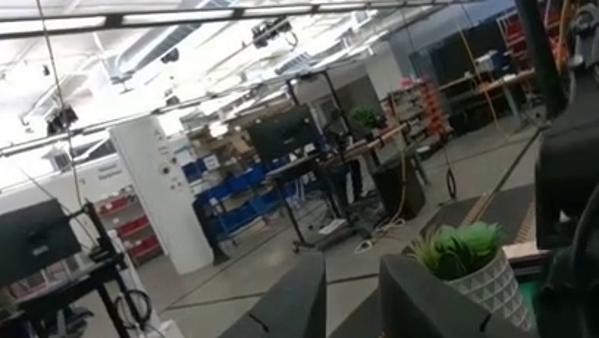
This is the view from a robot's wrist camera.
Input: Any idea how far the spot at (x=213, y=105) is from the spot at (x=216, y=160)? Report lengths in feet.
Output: Around 2.4 ft.
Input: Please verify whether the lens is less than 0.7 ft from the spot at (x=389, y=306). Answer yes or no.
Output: yes
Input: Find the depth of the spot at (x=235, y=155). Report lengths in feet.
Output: Close to 20.5 ft.
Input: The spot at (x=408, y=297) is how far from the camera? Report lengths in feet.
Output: Maybe 0.3 ft.
